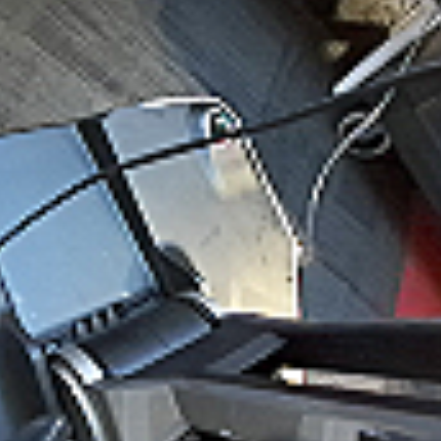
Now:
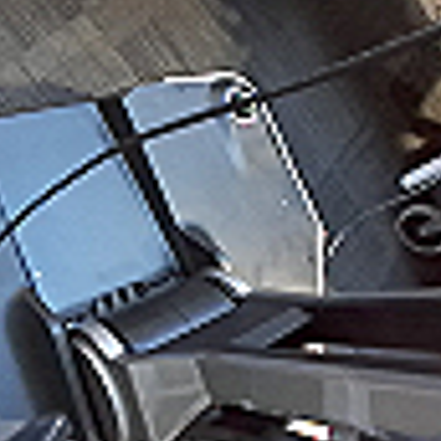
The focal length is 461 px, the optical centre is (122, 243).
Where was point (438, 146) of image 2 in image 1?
[362, 47]
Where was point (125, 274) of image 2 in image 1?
[105, 295]
